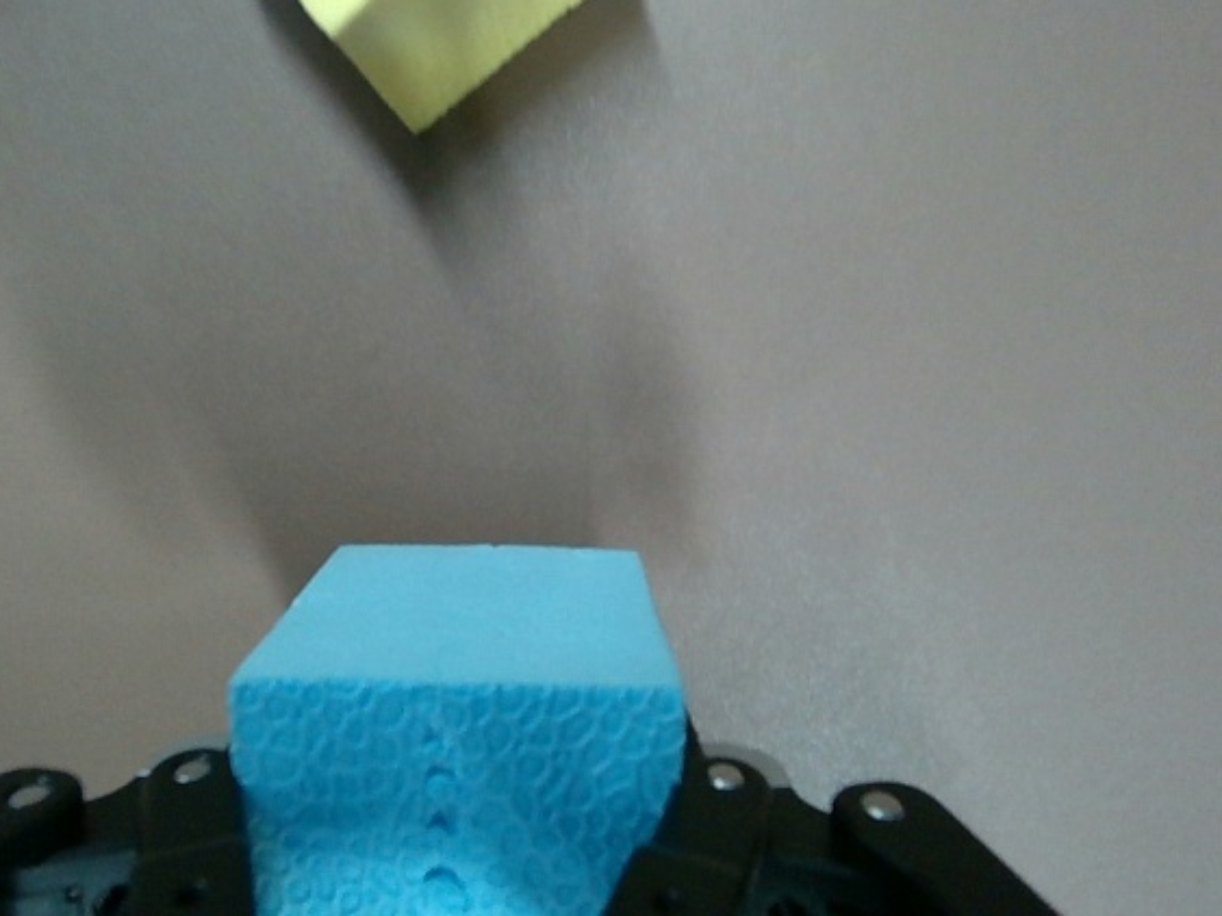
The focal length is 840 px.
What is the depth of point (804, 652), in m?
0.187
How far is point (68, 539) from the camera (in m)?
0.197
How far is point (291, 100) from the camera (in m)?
0.184
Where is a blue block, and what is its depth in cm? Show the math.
Pixel: (463, 715)
Endpoints: (233, 731), (684, 731)
Span in pixels = 684 − 233 = 451 px
True span ≈ 5.7 cm
Depth = focal length × true span / span in pixels = 840 × 5.7 / 451 = 10.6 cm
